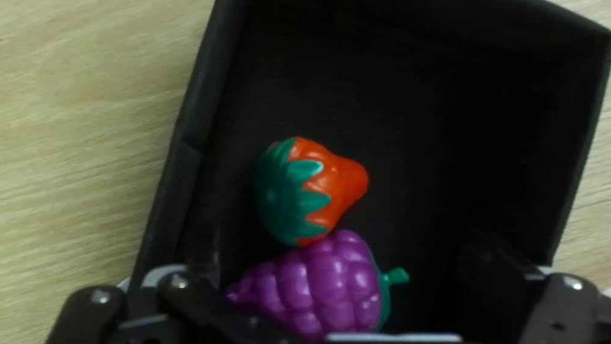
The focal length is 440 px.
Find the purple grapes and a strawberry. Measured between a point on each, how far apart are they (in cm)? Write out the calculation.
Purple grapes: at (325, 281), depth ≈ 16.3 cm
Strawberry: at (317, 190), depth ≈ 16.5 cm
Difference in the image plane ≈ 3.3 cm
Depth difference = 16.5 - 16.3 = 0.2 cm
Distance = √(difference in the image plane² + depth difference²) = √(3.3² + 0.2²) = 3.3 cm
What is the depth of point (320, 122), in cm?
21.4
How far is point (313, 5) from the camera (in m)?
0.203
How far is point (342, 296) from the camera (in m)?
0.162
